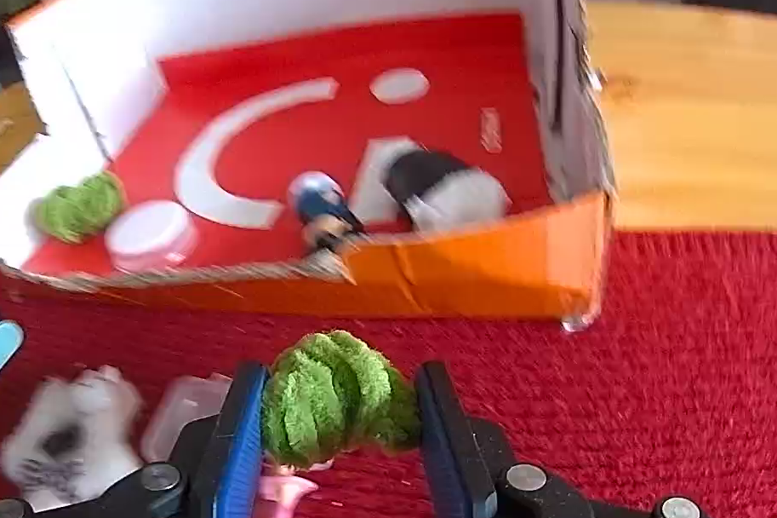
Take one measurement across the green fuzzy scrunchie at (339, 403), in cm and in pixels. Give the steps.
Physical span: about 2.8 cm
Opposite edges: (323, 332), (345, 453)
Apparent span = sqrt((345 - 323)^2 + (453 - 332)^2) = 123 px
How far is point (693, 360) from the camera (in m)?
0.139
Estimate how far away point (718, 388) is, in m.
0.129
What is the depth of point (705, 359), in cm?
13.8
